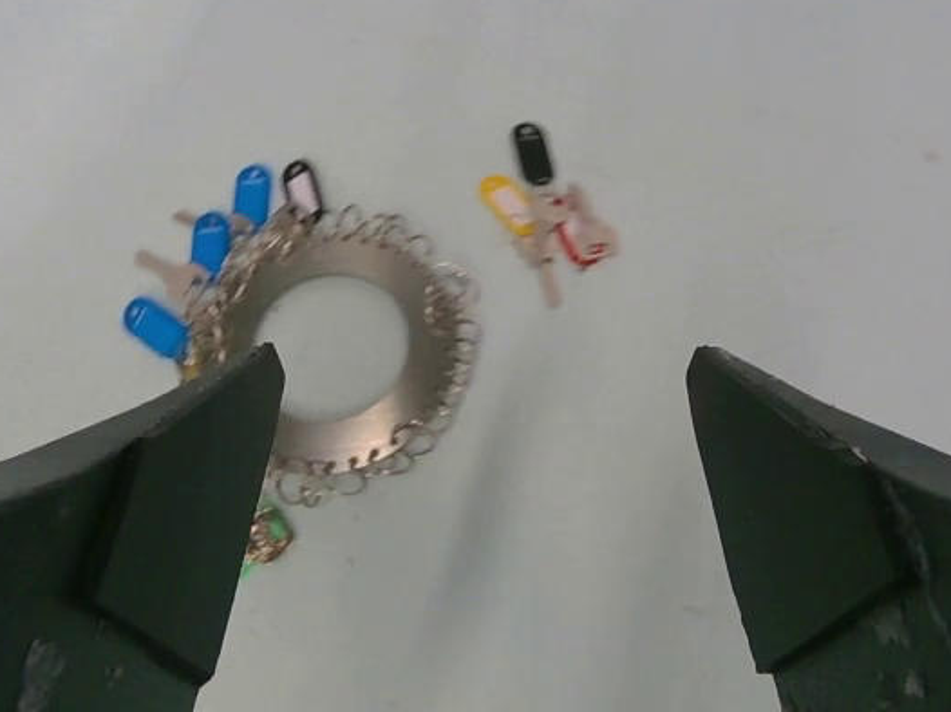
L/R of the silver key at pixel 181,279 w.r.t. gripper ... left
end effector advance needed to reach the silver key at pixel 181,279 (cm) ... 18
